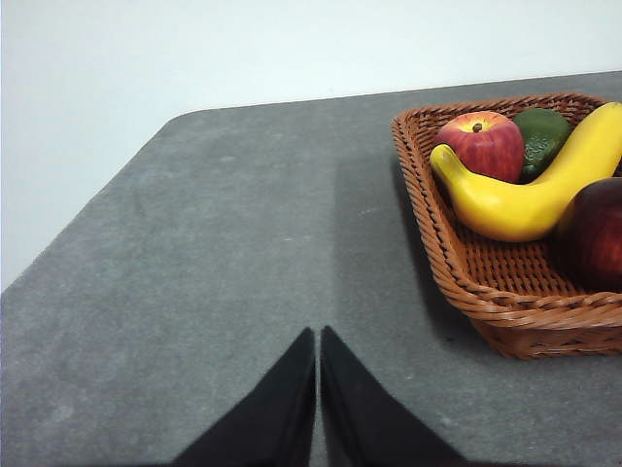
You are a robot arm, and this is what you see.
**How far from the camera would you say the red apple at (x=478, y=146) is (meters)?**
0.324 m from the camera.

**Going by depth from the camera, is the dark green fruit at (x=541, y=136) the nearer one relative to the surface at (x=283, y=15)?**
yes

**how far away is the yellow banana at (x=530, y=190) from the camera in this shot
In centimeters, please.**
The camera is 30.2 cm from the yellow banana at (x=530, y=190).

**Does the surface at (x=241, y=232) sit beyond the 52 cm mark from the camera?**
no

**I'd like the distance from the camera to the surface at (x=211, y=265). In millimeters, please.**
Approximately 357 mm.

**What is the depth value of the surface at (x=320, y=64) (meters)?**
The surface at (x=320, y=64) sits about 0.677 m away.

